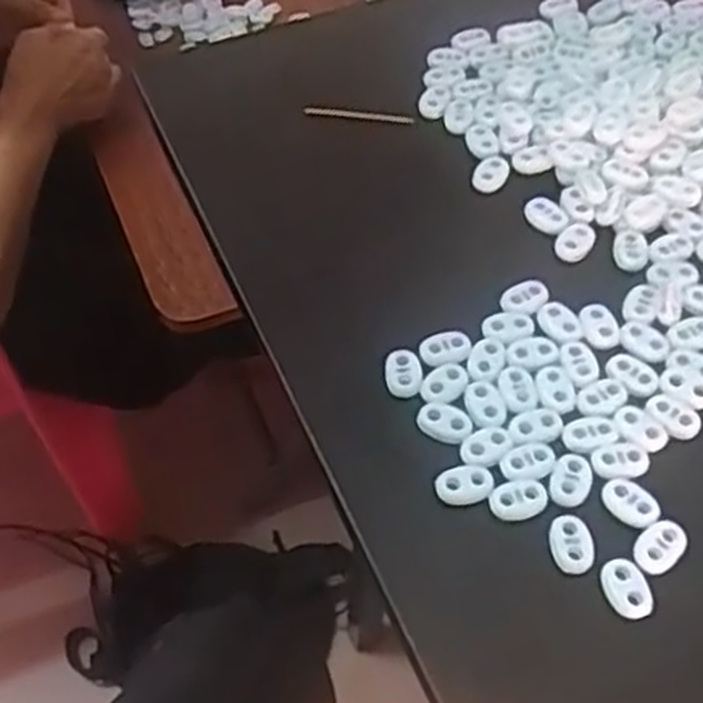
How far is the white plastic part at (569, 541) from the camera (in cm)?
34.5
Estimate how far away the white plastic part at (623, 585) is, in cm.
33.5
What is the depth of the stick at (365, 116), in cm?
48.6
